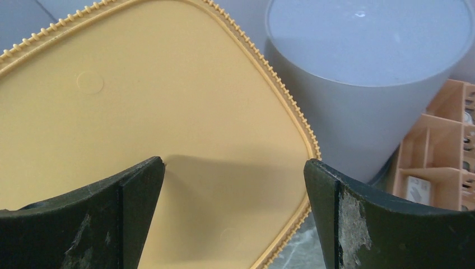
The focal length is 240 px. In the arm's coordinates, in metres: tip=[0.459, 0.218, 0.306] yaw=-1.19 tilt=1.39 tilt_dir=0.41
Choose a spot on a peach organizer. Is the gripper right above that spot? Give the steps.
Peach organizer: pixel (434, 159)
Spot straight below the gripper: (236, 173)
Gap right in the picture ≈ 0.284 m
Gap up in the picture ≈ 0.102 m
Picture right, in the arm's axes = (cos(yaw), sin(yaw)) = (cos(-1.19), sin(-1.19)) = (0.372, -0.928)
Picture up, in the arm's axes = (-sin(yaw), cos(yaw)) = (0.928, 0.372)
Move = gap right × picture right + gap up × picture up = 0.284 × (0.372, -0.928) + 0.102 × (0.928, 0.372) = (0.200, -0.226) m
New position = tip + move = (0.459, 0.218) + (0.200, -0.226) = (0.659, -0.008) m
Distance to move = √(0.200² + (-0.226)²) = 0.302 m
Lined up (within 0.02 m)? 0.302 ≥ 0.02, so no
